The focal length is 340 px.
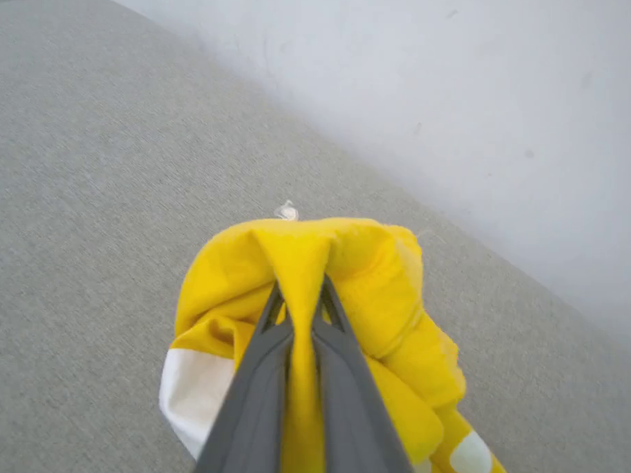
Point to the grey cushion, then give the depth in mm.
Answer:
(38,197), 241 mm

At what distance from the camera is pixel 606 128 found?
1.087ft

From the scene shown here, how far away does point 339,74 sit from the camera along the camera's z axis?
1.535ft

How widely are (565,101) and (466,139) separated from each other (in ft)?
0.347

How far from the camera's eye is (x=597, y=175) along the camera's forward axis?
1.182 feet

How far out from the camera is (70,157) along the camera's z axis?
26.9 centimetres

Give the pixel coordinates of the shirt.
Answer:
(370, 266)

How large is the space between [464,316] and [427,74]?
0.925 feet

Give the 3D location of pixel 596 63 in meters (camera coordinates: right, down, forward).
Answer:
(0.256, -0.158, 0.306)

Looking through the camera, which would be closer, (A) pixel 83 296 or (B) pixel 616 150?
(A) pixel 83 296

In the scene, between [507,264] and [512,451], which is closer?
[512,451]

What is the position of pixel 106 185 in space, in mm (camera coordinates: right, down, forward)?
(-164, -40, 261)

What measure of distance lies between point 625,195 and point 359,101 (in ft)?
1.066

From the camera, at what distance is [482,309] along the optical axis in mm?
294

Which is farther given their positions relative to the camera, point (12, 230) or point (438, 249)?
point (438, 249)

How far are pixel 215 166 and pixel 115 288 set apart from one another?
0.452ft

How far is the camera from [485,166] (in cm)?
42.7

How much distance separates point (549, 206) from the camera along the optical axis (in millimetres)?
410

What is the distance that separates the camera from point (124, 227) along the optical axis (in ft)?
0.799
